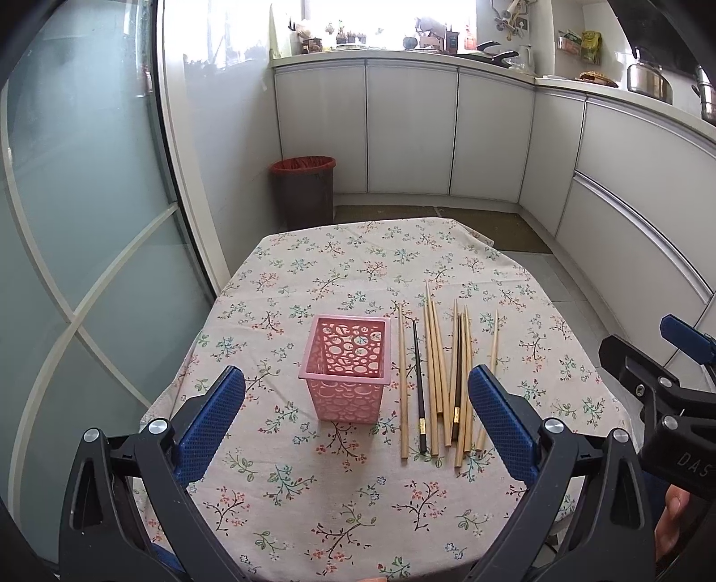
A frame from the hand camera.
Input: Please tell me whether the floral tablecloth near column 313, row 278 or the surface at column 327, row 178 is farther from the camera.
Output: the surface at column 327, row 178
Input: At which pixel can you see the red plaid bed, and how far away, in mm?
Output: not in frame
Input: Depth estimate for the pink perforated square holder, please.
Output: 323 millimetres
